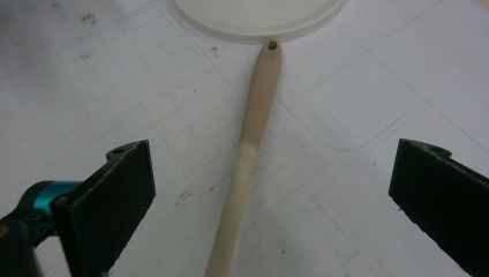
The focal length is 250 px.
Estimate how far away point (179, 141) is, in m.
0.212
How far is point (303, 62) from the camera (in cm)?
23.7
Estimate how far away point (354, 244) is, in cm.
17.1
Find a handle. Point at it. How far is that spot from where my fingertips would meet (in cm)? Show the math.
Where the fingertips would meet: pixel (263, 157), depth ~ 11.2 cm
Handle: pixel (248, 156), depth ~ 20.0 cm
Forward = object depth - fingertip depth = 20.0 - 11.2 = 8.8 cm
Right of the fingertips ~ -0.5 cm
Down from the fingertips ~ 0.6 cm
Distance = sqrt(forward**2 + right**2 + down**2) = sqrt(8.8**2 + (-0.5)**2 + 0.6**2) = 8.8 cm
